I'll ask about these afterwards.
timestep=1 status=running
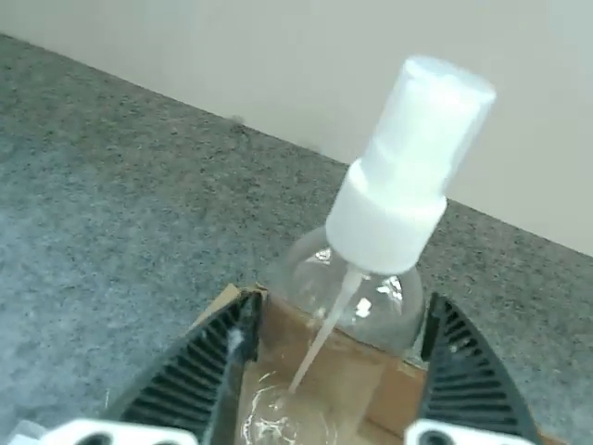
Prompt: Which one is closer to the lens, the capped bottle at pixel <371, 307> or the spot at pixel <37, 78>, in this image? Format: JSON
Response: {"answer": "capped bottle at pixel <371, 307>"}

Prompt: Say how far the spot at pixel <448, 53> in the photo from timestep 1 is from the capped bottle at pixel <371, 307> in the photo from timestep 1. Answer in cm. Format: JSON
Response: {"answer_cm": 18.7}

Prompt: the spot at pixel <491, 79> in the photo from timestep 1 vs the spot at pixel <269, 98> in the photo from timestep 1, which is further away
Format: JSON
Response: {"answer": "spot at pixel <269, 98> in the photo from timestep 1"}

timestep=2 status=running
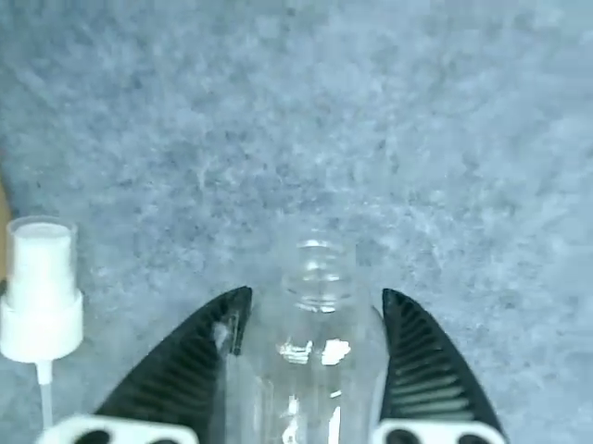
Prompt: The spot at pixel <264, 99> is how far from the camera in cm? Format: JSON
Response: {"answer_cm": 11.4}

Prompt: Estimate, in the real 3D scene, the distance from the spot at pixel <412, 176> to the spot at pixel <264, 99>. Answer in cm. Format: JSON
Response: {"answer_cm": 4.7}

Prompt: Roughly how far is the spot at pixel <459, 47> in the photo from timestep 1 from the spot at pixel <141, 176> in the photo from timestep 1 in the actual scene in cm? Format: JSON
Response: {"answer_cm": 20.0}

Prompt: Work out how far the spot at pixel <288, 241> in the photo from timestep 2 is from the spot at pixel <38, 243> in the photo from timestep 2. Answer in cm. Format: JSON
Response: {"answer_cm": 7.1}

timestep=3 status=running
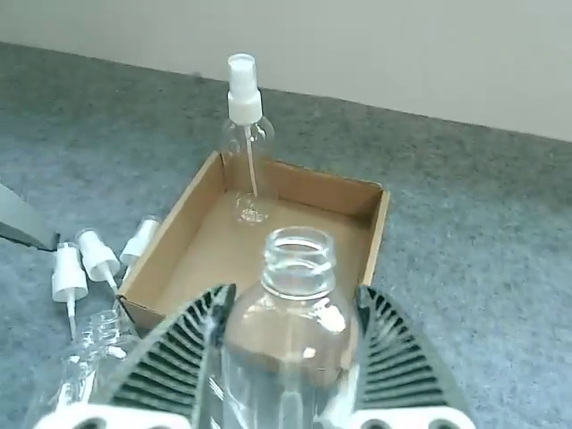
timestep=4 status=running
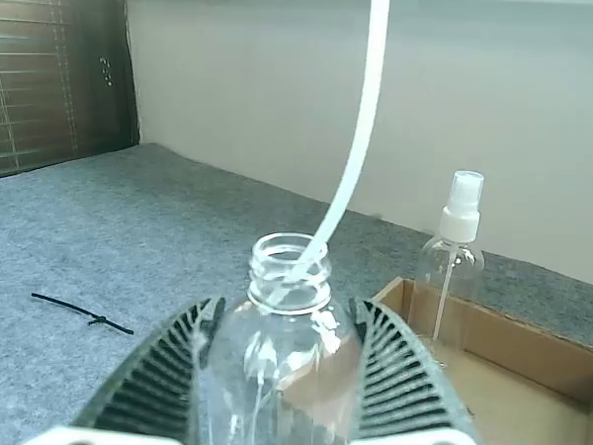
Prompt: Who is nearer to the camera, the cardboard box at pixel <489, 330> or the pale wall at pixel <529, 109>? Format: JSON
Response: {"answer": "cardboard box"}

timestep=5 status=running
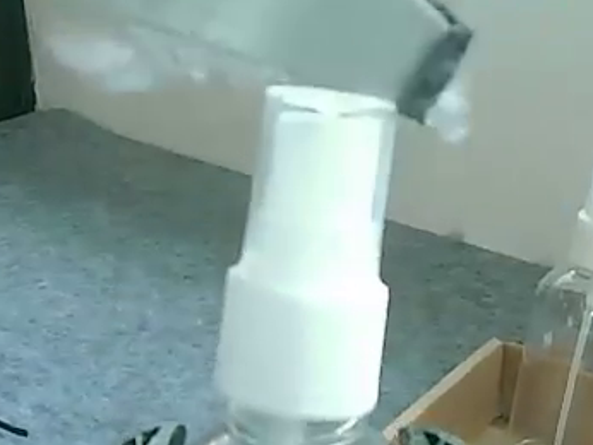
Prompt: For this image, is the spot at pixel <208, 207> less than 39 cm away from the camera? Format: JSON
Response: {"answer": false}

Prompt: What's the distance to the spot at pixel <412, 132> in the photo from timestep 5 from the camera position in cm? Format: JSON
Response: {"answer_cm": 52.1}

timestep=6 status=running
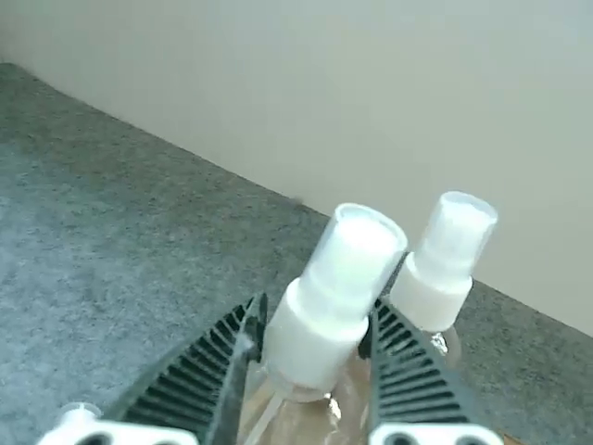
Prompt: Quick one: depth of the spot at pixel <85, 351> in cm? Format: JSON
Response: {"answer_cm": 21.9}

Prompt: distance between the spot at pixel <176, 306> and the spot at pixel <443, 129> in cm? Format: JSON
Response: {"answer_cm": 21.7}

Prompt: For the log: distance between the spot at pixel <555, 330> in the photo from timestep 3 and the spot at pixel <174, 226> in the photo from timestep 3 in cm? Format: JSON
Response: {"answer_cm": 28.6}

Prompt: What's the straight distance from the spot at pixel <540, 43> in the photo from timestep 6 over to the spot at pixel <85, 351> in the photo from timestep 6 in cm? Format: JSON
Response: {"answer_cm": 31.0}

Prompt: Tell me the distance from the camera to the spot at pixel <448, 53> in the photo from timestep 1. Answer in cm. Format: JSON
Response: {"answer_cm": 23.4}

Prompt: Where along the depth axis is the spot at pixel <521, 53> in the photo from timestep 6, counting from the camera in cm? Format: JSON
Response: {"answer_cm": 25.8}

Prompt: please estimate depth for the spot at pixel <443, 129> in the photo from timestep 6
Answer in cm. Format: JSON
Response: {"answer_cm": 29.9}

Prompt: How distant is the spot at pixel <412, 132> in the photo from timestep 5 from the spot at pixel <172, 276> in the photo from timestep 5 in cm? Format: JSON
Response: {"answer_cm": 18.6}

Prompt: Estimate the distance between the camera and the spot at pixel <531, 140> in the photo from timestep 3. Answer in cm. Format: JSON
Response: {"answer_cm": 42.5}

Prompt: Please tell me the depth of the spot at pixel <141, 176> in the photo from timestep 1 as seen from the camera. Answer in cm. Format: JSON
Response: {"answer_cm": 25.9}

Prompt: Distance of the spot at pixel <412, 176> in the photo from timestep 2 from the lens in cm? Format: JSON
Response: {"answer_cm": 12.1}

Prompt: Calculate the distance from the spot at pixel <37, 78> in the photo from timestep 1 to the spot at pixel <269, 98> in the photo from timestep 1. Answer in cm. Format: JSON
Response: {"answer_cm": 18.6}

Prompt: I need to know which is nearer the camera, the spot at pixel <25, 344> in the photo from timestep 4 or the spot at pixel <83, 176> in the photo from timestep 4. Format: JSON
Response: {"answer": "spot at pixel <25, 344> in the photo from timestep 4"}

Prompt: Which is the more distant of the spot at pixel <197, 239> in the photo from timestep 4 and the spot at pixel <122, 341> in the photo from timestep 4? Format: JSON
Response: {"answer": "spot at pixel <197, 239> in the photo from timestep 4"}

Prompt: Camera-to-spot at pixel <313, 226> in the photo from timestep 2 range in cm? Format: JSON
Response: {"answer_cm": 12.8}

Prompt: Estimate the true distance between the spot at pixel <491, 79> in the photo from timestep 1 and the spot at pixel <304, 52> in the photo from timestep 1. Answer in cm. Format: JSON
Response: {"answer_cm": 11.4}

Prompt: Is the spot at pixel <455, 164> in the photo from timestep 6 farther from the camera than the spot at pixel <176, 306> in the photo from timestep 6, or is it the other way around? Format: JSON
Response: {"answer": "spot at pixel <455, 164> in the photo from timestep 6"}

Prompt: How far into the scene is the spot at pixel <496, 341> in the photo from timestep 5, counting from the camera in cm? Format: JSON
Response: {"answer_cm": 33.2}

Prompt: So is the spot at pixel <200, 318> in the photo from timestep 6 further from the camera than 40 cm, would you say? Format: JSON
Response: {"answer": false}

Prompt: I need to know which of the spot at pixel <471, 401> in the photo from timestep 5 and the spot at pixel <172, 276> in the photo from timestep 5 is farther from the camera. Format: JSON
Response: {"answer": "spot at pixel <172, 276> in the photo from timestep 5"}

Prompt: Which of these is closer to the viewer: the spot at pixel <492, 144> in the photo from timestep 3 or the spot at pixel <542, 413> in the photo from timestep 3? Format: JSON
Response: {"answer": "spot at pixel <542, 413> in the photo from timestep 3"}

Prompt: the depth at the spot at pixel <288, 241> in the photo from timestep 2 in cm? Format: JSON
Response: {"answer_cm": 13.0}

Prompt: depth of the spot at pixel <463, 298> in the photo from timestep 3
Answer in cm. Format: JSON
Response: {"answer_cm": 30.4}

